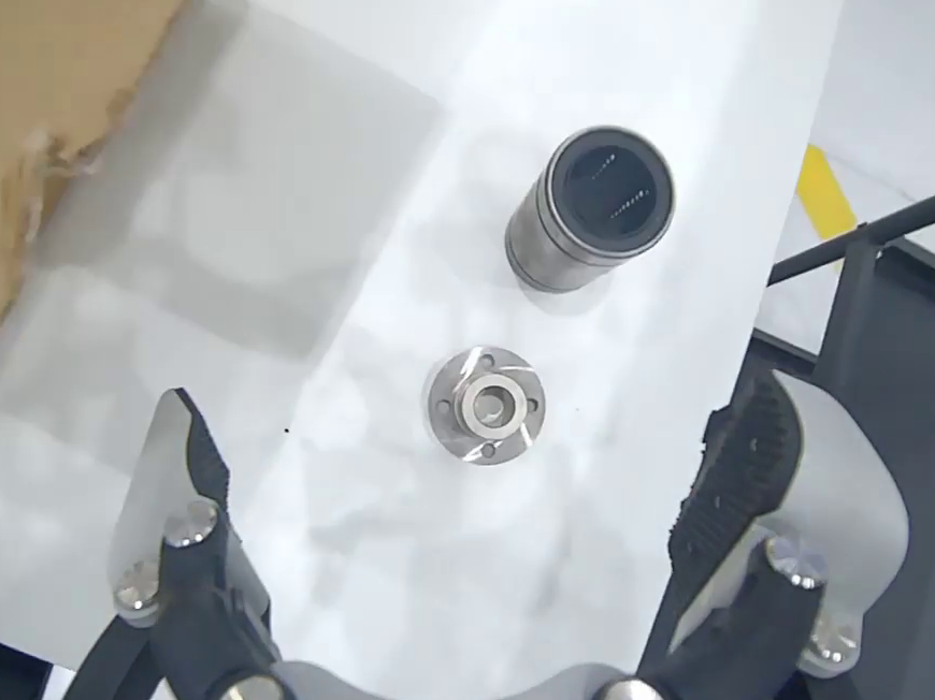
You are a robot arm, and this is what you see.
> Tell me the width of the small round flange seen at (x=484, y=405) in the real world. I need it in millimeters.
58 mm.
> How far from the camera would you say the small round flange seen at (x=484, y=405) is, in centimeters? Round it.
25 cm.
